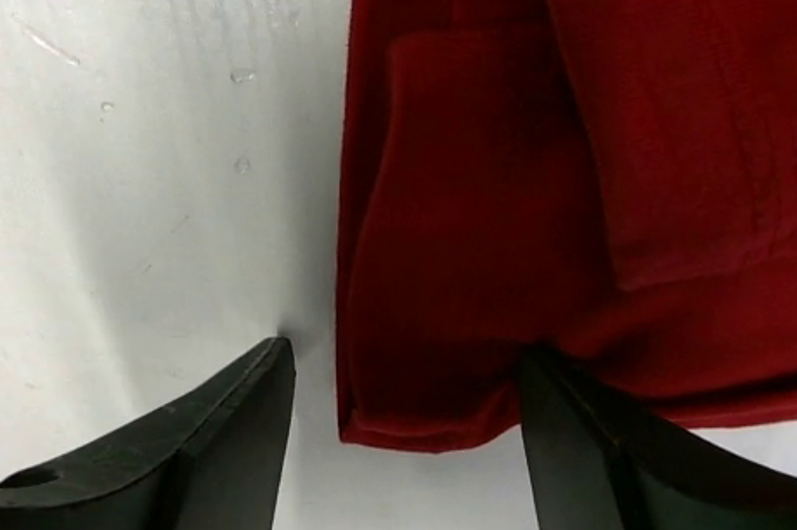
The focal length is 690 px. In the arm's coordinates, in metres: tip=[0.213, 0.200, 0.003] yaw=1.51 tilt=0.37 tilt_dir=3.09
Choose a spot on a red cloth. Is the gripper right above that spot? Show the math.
Red cloth: pixel (654, 141)
Going straight down, the gripper lands at: (402, 345)
Gap right in the picture ≈ 0.040 m
Gap up in the picture ≈ 0.053 m
Picture right, in the arm's axes = (cos(yaw), sin(yaw)) = (cos(1.51), sin(1.51)) = (0.061, 0.998)
Picture up, in the arm's axes = (-sin(yaw), cos(yaw)) = (-0.998, 0.061)
Move = gap right × picture right + gap up × picture up = 0.040 × (0.061, 0.998) + 0.053 × (-0.998, 0.061) = (-0.050, 0.043) m
Goal = tip + move = (0.213, 0.200) + (-0.050, 0.043) = (0.163, 0.243) m
Distance to move = √((-0.050)² + 0.043²) = 0.066 m
Lined up (within 0.02 m)? 0.066 ≥ 0.02, so no
